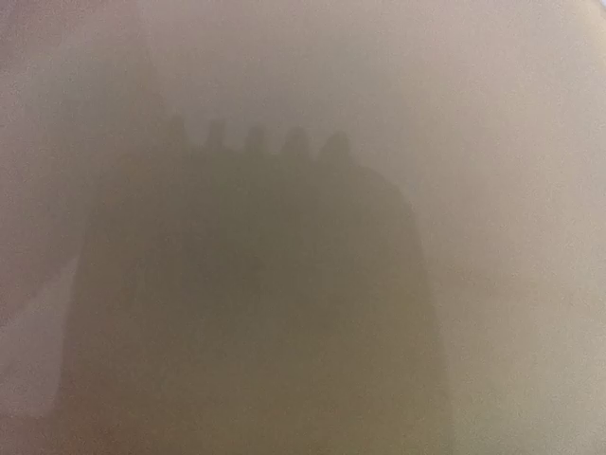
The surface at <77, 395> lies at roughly 0.029 meters from the camera.
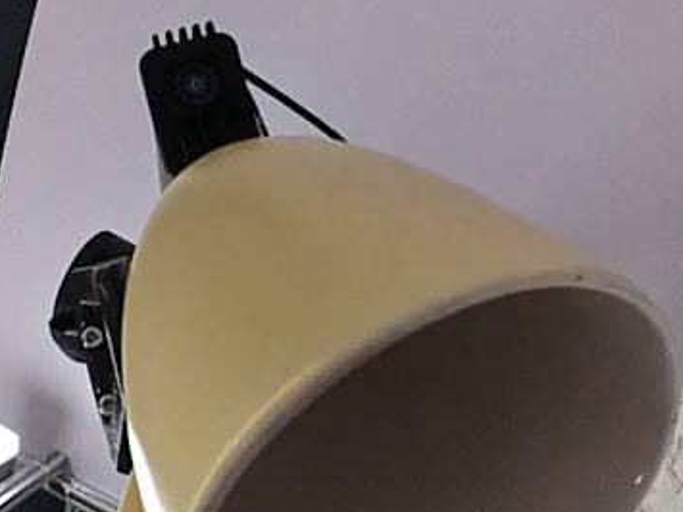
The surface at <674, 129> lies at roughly 0.657 meters from the camera.
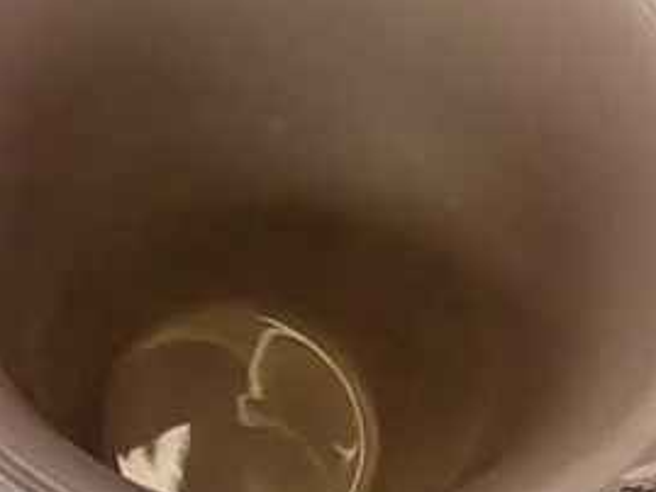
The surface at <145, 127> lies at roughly 0.121 meters from the camera.
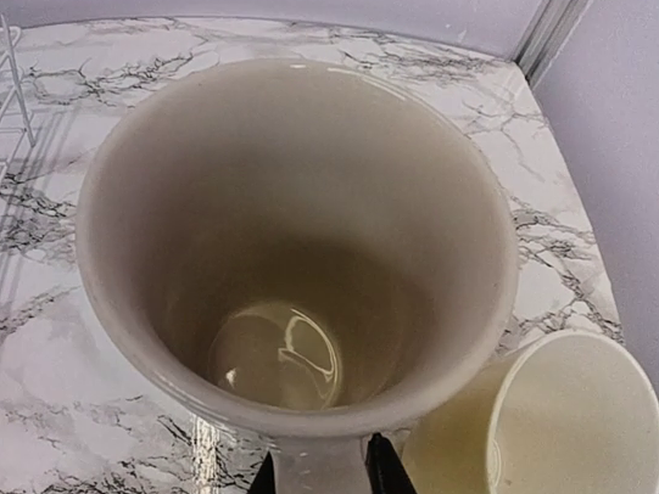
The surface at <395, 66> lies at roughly 0.338 meters from the camera.
